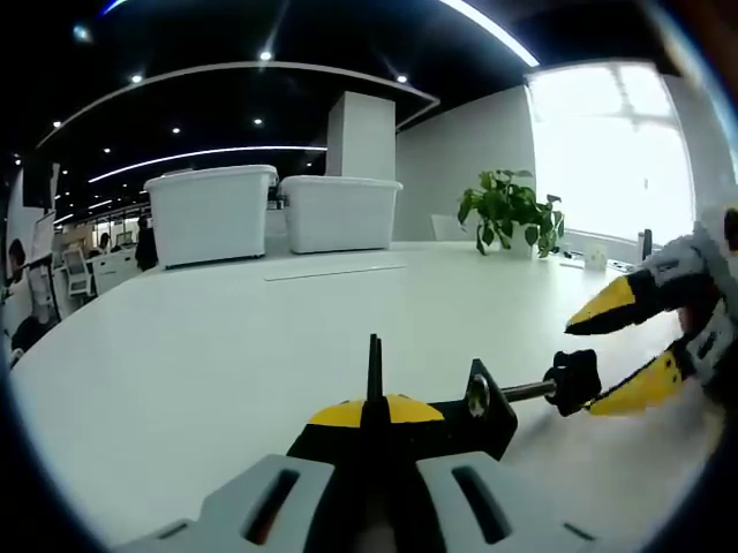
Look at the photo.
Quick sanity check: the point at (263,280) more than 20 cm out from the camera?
Yes.
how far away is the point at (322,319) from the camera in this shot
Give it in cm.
Approximately 25.2 cm.
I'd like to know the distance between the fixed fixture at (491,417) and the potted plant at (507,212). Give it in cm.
Approximately 78.7 cm.
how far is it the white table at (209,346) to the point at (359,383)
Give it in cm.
Approximately 14.3 cm.
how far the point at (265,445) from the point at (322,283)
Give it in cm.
Approximately 31.4 cm.
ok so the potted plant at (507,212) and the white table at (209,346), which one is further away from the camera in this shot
The potted plant.
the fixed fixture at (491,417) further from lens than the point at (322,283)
No.
